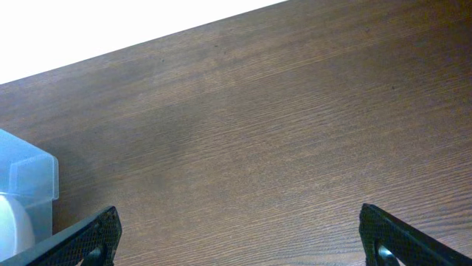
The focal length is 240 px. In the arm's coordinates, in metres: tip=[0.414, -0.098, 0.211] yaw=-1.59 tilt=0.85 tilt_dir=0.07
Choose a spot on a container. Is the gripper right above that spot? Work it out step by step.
Container: at (29, 177)
Spot straight below the gripper: (251, 231)
Gap right in the image ~ -0.330 m
Gap up in the image ~ 0.071 m
Image right, in the arm's axes = (cos(yaw), sin(yaw)) = (cos(-1.59), sin(-1.59)) = (-0.019, -1.000)
Image up, in the arm's axes = (-sin(yaw), cos(yaw)) = (1.000, -0.019)
Move = gap right * image right + gap up * image up = -0.330 * (-0.019, -1.000) + 0.071 * (1.000, -0.019) = (0.077, 0.329) m
New position = tip + move = (0.414, -0.098) + (0.077, 0.329) = (0.491, 0.231) m
Length of the move = sqrt(0.077**2 + 0.329**2) = 0.338 m
Lined up (within 0.02 m)? 0.338 >= 0.02, so no
